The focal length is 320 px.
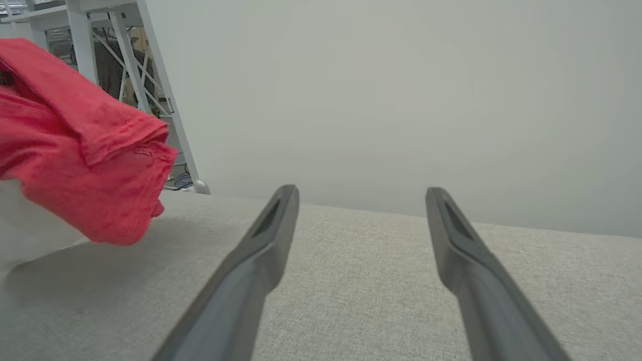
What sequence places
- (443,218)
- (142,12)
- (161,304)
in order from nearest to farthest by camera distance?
(443,218), (161,304), (142,12)

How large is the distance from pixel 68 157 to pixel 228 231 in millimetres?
185

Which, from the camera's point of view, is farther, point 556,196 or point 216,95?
point 216,95

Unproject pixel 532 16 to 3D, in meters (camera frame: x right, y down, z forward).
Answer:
(0.296, -0.231, 0.407)

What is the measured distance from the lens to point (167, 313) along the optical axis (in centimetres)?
28.4

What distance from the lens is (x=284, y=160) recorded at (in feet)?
2.330

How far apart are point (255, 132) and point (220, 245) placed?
0.384 metres

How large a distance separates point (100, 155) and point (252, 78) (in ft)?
1.424

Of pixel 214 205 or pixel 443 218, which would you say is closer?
pixel 443 218

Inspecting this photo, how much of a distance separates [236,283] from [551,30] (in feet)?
1.741

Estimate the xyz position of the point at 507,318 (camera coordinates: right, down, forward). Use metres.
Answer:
(0.037, 0.028, 0.061)

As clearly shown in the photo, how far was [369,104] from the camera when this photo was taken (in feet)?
1.859

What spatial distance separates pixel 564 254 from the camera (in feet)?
0.964

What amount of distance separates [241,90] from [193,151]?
243 millimetres

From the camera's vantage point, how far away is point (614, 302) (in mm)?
230

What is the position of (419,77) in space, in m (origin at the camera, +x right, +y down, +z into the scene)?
(0.163, -0.171, 0.509)

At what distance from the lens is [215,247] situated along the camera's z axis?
14.30 inches

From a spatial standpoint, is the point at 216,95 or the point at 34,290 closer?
the point at 34,290

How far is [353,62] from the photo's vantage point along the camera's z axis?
543 millimetres

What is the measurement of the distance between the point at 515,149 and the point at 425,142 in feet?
0.485

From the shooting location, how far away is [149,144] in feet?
0.984

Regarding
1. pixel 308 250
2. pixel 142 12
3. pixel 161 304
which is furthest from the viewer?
pixel 142 12

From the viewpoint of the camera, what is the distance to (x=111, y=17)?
1.288 metres
